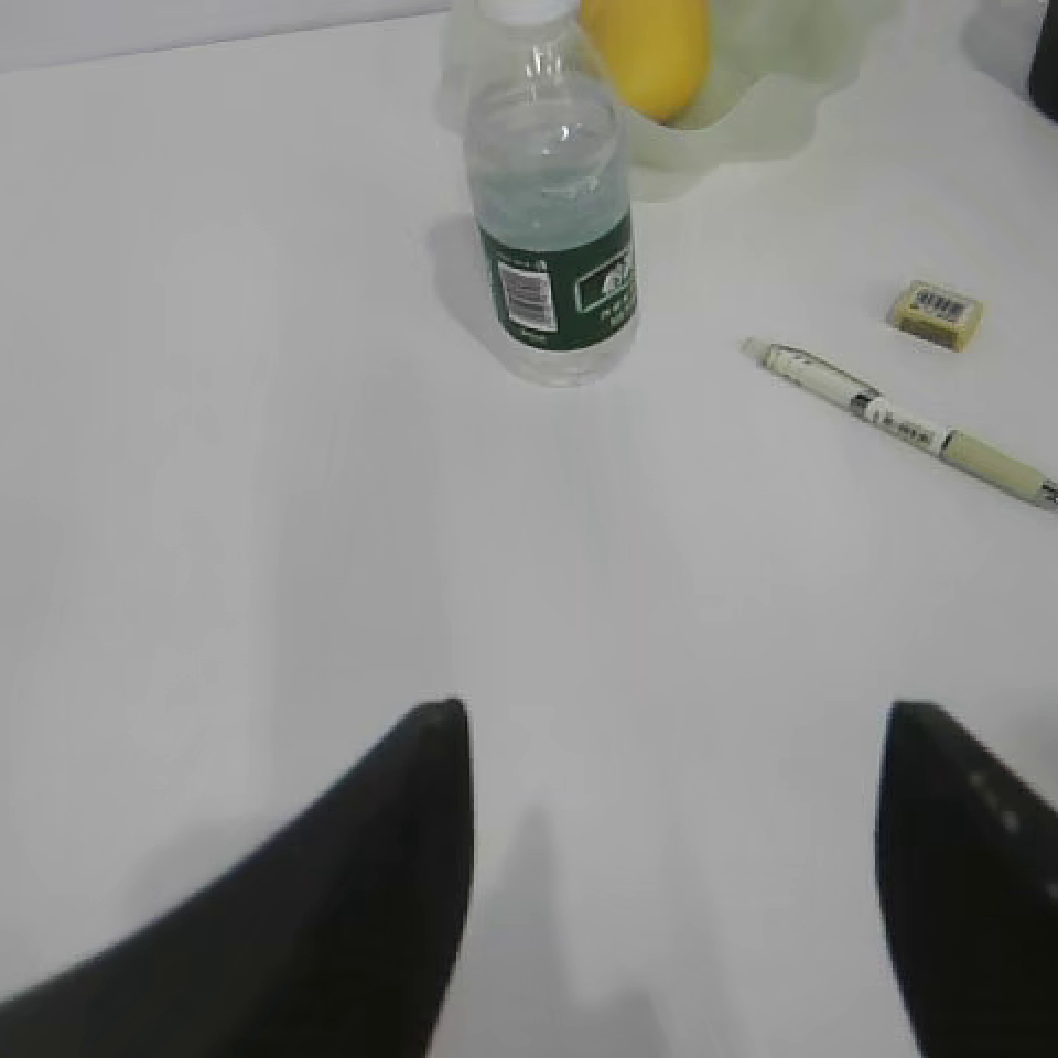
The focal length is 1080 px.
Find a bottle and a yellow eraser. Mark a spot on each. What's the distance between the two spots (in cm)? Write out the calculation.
Bottle: pixel (547, 153), depth ≈ 36.8 cm
Yellow eraser: pixel (929, 309), depth ≈ 45.7 cm
Difference in the image plane ≈ 15.7 cm
Depth difference = 45.7 − 36.8 = 8.9 cm
Straight-line distance = √(difference in the image plane² + depth difference²) = √(15.7² + 8.9²) = 18.0 cm
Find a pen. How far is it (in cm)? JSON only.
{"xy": [959, 450], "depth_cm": 42.0}
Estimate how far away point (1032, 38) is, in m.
0.584
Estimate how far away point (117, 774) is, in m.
0.364
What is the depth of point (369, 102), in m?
0.577
